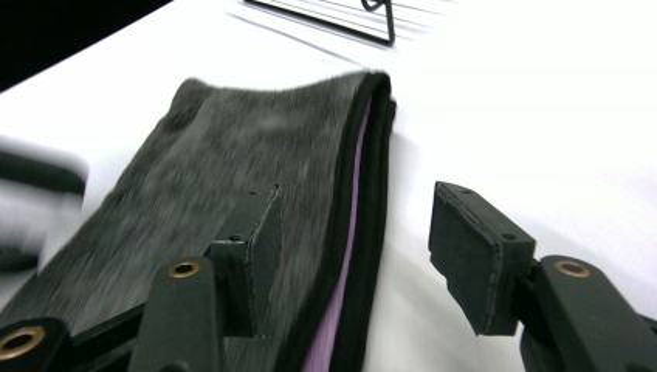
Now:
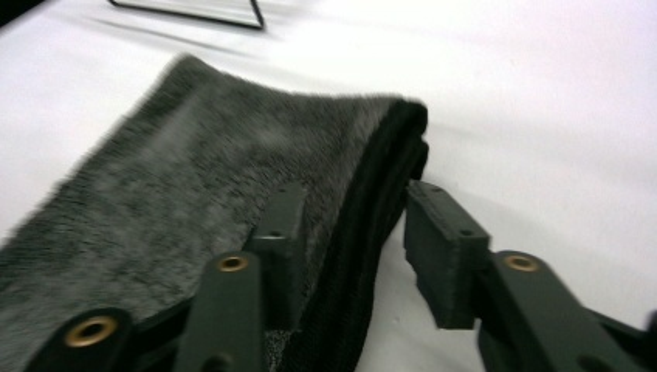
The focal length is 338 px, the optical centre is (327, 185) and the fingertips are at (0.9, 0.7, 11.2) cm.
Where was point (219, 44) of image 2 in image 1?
[341, 52]
